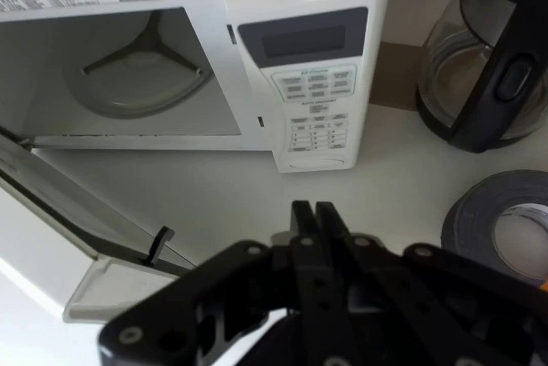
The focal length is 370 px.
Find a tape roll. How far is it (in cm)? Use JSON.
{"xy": [515, 200], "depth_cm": 39.7}
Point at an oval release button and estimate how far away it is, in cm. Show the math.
Pixel: (517, 71)
Edges: (502, 100), (525, 58)
Size in the image = √((525 − 502)² + (100 − 58)²) = 48 px
Physical size ≈ 4.0 cm
Depth = focal length × physical size / size in the image = 370 × 4.0 / 48 = 30.8 cm
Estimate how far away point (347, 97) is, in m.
0.315
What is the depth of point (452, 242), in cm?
39.6
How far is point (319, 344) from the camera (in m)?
0.073
